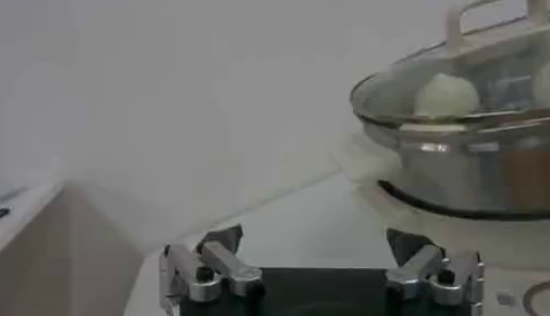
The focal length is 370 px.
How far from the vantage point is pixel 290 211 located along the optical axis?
67.9 cm

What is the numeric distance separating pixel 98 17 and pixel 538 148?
65.3cm

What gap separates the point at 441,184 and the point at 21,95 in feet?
2.298

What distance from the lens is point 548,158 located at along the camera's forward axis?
0.216 metres

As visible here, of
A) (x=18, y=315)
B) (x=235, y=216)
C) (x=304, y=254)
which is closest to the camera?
(x=304, y=254)

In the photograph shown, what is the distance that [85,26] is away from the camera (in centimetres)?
62.5

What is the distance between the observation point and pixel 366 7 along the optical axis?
2.074 feet

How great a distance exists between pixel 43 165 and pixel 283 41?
0.499 metres

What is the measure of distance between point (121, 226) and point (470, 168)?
687 millimetres

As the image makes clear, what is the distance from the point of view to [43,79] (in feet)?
2.143

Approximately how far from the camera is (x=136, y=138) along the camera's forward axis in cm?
69.6

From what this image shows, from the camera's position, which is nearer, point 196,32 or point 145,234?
point 196,32

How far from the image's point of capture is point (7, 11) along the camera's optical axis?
614 mm

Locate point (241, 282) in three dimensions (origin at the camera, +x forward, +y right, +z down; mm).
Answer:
(125, -11, 41)

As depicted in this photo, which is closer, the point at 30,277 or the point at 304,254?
the point at 304,254

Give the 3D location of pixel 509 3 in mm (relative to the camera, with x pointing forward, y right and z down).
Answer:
(642, 437, -287)

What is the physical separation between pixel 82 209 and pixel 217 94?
1.159ft

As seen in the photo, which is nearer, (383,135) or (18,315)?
(383,135)

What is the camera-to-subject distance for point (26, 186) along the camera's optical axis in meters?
0.718

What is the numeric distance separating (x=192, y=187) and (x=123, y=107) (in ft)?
0.641

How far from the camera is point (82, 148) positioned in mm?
699

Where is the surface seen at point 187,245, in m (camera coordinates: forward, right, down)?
(0.725, -0.167, 0.167)

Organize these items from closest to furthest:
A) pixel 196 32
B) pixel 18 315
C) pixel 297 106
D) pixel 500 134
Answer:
pixel 500 134 → pixel 196 32 → pixel 297 106 → pixel 18 315
